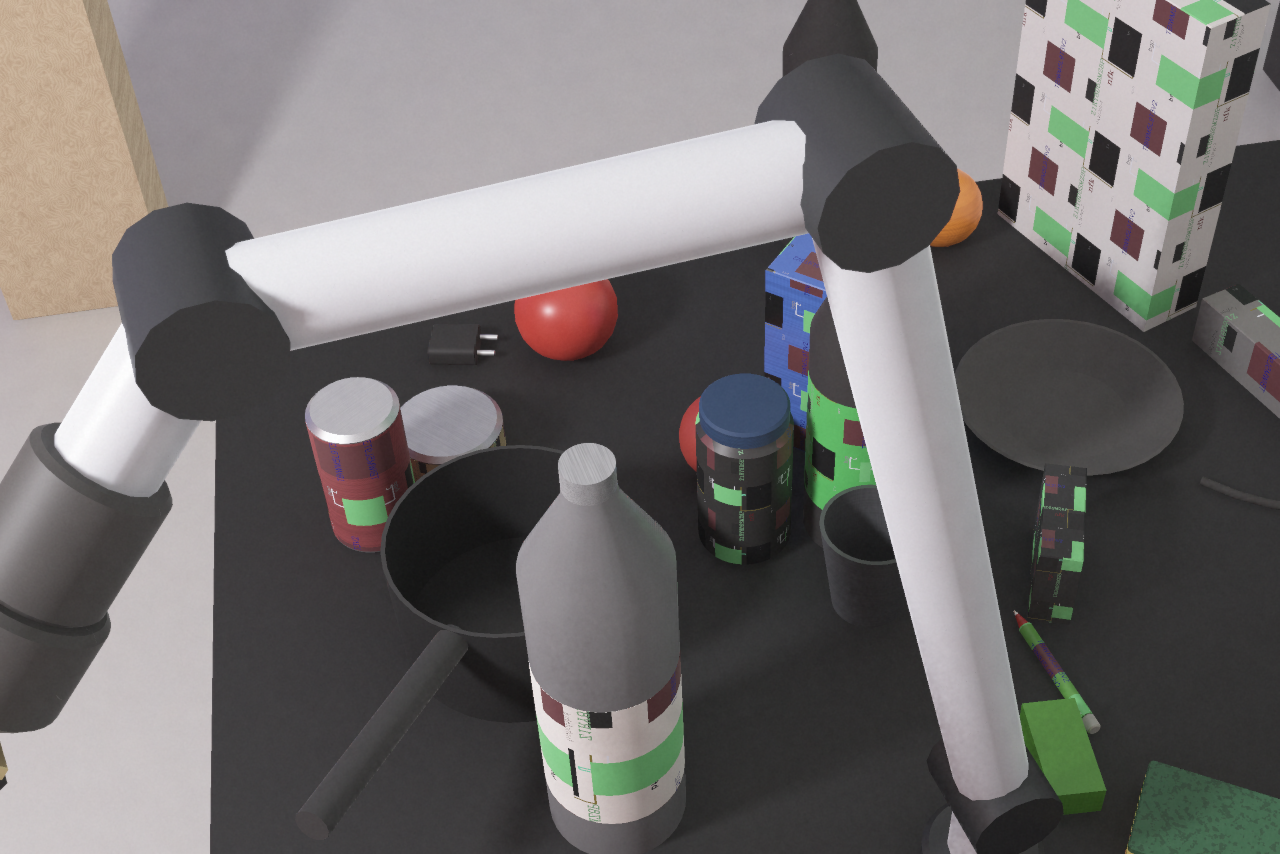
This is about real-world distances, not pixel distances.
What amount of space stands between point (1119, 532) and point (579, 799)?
0.463 m

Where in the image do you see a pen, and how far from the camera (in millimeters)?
[1056, 672], 1146 millimeters

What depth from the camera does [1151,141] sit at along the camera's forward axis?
4.242ft

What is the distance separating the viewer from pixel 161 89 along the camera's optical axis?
9.517 ft

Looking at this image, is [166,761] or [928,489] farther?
[166,761]

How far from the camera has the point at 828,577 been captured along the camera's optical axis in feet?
3.882

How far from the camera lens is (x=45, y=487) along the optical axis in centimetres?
62.1

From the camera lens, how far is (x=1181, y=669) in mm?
1155

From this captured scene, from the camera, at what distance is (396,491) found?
4.016 ft

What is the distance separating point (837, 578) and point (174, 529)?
4.119 ft

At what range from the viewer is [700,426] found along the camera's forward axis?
1.171 m

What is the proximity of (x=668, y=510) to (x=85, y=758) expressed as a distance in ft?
3.218

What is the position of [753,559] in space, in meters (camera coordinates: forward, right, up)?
(1.225, 0.081, -0.095)

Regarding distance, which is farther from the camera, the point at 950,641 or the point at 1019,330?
the point at 1019,330

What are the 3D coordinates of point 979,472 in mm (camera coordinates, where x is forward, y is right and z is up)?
(1291, 256, -34)

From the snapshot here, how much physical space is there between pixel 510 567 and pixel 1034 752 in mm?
389

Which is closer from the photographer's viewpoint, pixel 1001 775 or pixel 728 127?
pixel 1001 775

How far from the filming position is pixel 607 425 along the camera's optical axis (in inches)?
52.88

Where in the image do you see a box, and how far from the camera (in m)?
(1057, 544), 1.148 m
